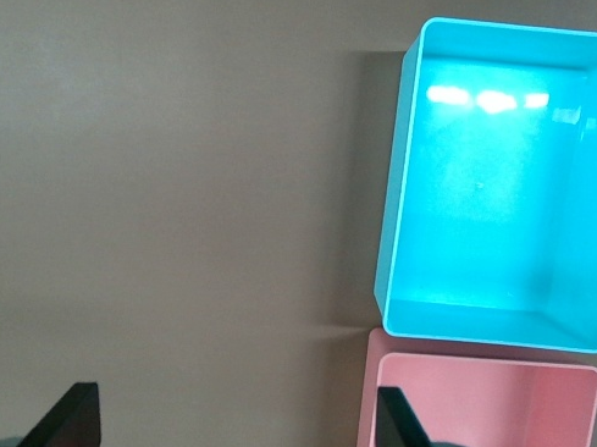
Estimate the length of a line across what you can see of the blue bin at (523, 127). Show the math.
True size ≈ 32.4 cm
Edge pixels: (497, 343), (537, 27)
Size in the image = √((537 - 497)² + (343 - 27)²) = 319 px
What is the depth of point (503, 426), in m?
0.605
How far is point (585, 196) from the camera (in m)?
0.540
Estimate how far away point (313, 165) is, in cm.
56.7
